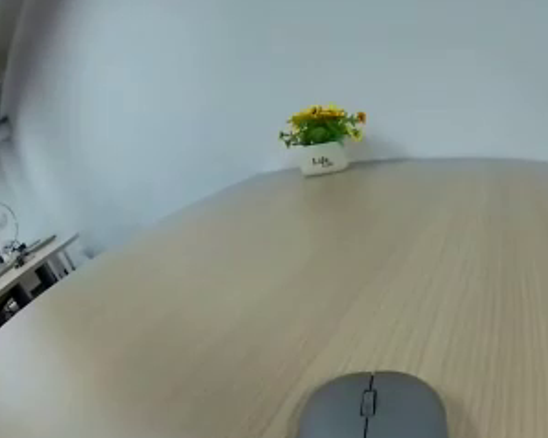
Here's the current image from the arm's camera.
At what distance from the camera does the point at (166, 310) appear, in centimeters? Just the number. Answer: 27.9
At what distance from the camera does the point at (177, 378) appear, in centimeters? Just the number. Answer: 17.4
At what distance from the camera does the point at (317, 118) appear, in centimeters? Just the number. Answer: 70.3
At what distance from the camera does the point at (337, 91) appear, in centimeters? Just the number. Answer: 81.2
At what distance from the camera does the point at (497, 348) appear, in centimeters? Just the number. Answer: 10.6
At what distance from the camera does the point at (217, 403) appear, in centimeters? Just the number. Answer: 14.0
